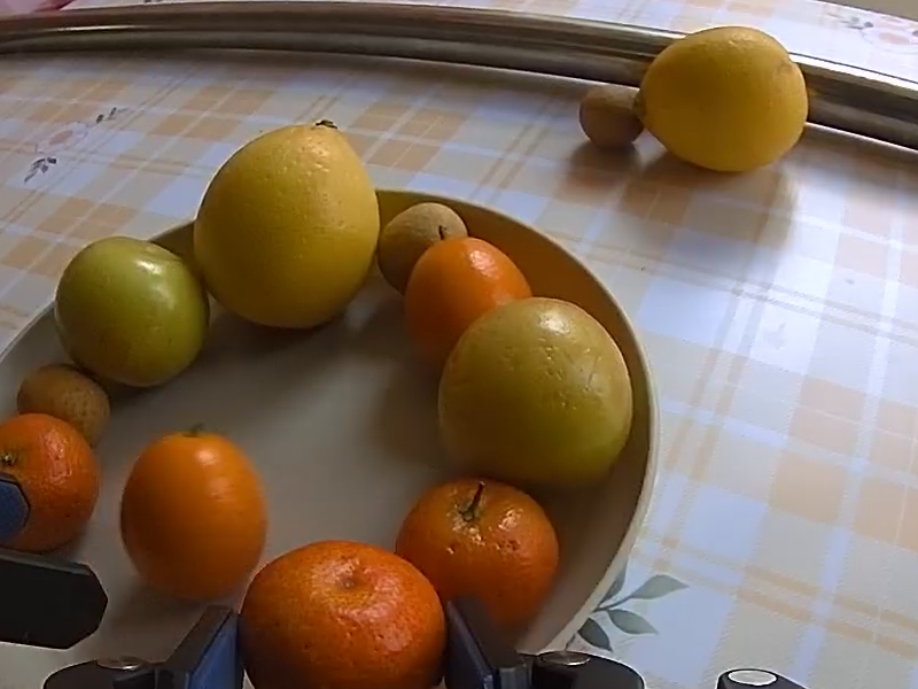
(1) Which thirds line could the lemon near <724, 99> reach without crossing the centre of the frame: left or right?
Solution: Right.
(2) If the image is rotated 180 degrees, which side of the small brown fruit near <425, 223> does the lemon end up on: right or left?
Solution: Left.
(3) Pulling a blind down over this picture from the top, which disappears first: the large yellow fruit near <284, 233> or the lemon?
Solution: The lemon.
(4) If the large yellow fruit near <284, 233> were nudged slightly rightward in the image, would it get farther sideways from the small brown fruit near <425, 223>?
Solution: No.
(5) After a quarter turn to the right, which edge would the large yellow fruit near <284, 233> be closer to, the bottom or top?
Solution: Top.
